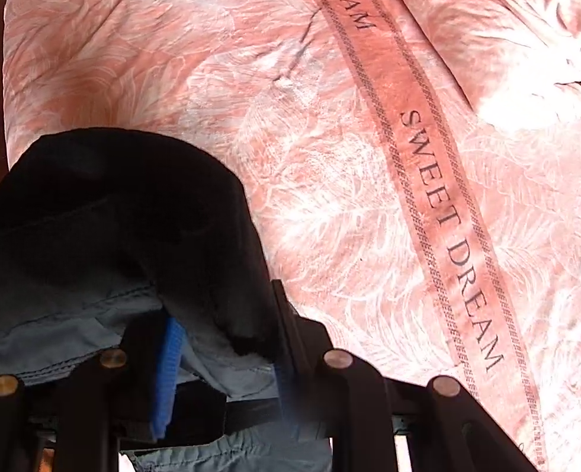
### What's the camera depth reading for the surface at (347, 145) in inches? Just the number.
19.2

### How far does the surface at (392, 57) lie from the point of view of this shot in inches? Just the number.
21.5

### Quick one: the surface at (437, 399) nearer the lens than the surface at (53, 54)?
yes

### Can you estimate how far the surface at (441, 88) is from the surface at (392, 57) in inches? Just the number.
4.0

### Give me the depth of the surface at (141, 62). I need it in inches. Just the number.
18.1

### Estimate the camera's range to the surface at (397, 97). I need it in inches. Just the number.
20.7

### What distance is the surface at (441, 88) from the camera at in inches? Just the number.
21.7

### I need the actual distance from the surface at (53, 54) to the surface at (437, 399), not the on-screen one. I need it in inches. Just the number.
25.3

